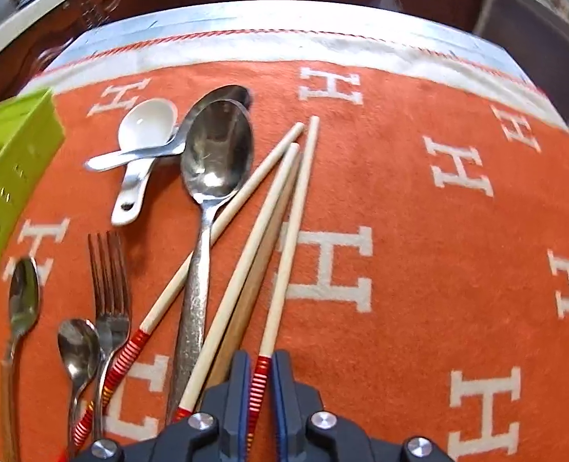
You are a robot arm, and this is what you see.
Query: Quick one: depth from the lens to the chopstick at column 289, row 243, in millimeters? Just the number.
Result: 149
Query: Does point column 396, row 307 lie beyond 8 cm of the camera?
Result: yes
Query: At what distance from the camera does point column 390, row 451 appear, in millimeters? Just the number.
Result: 65
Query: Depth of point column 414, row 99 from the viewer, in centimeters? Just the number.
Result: 21.7
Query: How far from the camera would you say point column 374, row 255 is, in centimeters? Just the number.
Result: 14.7
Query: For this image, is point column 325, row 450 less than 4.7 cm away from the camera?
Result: no
